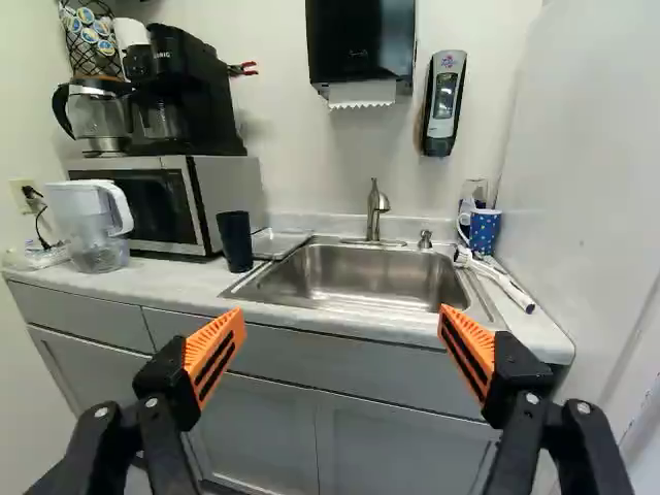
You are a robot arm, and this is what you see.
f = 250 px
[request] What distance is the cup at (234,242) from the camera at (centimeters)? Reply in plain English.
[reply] Looking through the camera, the cup at (234,242) is about 68.8 centimetres away.
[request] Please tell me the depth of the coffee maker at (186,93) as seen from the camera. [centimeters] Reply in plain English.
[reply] The range from the camera to the coffee maker at (186,93) is 75.2 centimetres.
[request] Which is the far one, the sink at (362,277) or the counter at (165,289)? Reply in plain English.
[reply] In terms of distance to the camera, between the sink at (362,277) and the counter at (165,289) the larger belongs to the sink.
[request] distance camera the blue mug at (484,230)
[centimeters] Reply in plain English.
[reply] The blue mug at (484,230) has a depth from the camera of 78.8 centimetres.
